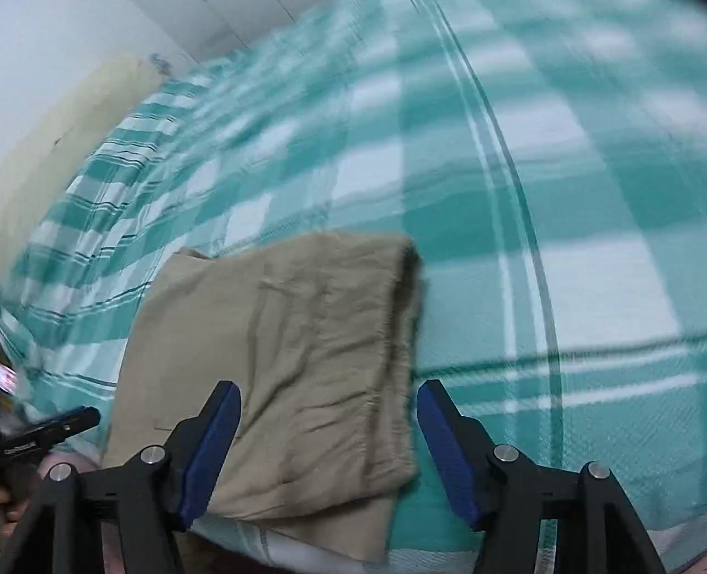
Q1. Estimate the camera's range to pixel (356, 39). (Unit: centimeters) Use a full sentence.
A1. The z-distance from the camera to pixel (356, 39) is 53.6 centimeters.

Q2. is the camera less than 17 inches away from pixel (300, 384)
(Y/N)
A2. Y.

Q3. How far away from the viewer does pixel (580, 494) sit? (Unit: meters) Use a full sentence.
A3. From the lens, pixel (580, 494) is about 0.061 meters away.

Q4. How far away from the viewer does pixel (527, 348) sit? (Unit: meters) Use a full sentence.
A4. Pixel (527, 348) has a depth from the camera of 0.168 meters.

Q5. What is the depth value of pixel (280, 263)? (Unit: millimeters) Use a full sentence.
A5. The depth of pixel (280, 263) is 246 millimeters.

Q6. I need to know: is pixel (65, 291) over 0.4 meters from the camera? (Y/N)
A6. Y.

